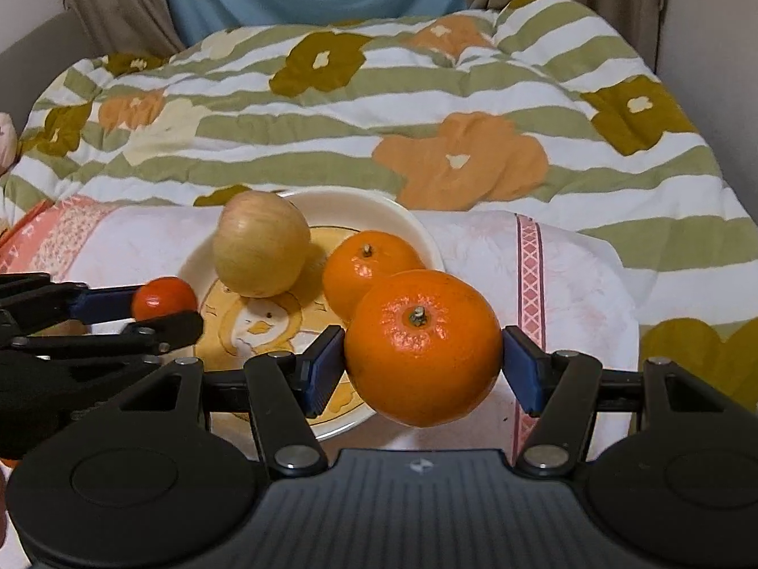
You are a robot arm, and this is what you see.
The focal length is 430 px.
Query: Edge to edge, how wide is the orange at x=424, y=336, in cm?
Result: 4.8 centimetres.
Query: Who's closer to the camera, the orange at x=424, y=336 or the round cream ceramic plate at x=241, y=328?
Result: The orange.
